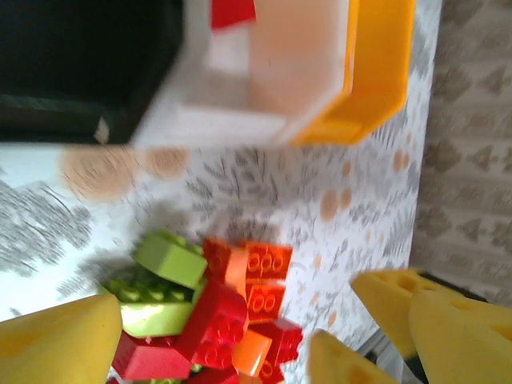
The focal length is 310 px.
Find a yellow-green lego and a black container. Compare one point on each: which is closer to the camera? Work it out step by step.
Yellow-green lego: at (164, 254), depth ≈ 18.0 cm
Black container: at (82, 62), depth ≈ 15.4 cm
Depths: 15.4 < 18.0
Answer: black container
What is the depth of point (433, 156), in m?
0.64
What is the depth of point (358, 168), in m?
0.41
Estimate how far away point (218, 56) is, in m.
0.22
